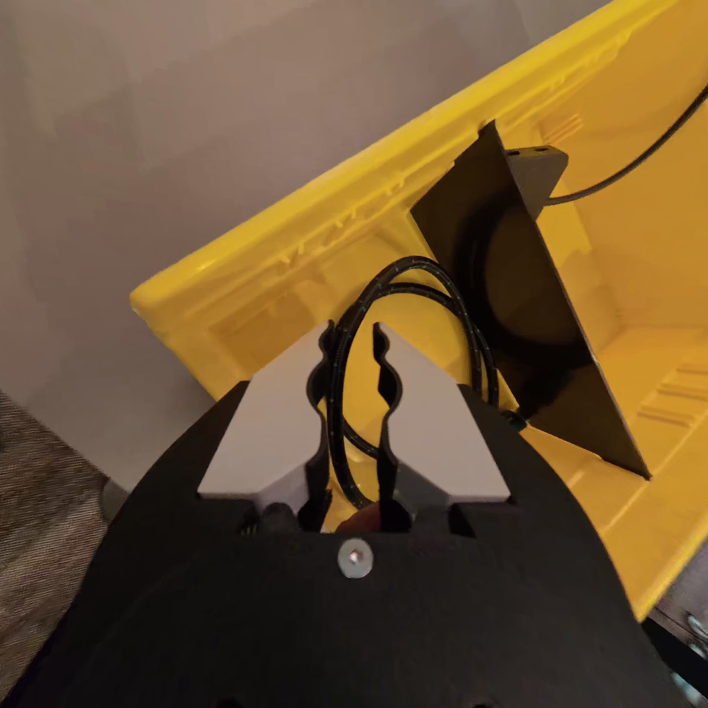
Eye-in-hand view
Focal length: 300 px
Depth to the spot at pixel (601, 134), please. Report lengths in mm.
Approximately 190 mm.

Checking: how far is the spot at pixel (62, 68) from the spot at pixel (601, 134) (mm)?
About 300 mm apart.

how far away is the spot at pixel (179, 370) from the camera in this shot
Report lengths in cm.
I'd say 16.3 cm.

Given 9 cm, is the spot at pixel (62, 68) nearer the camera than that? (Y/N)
N

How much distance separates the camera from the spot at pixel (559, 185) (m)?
Looks like 0.223 m.

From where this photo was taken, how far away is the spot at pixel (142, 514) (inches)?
I'd estimate 2.3 in.

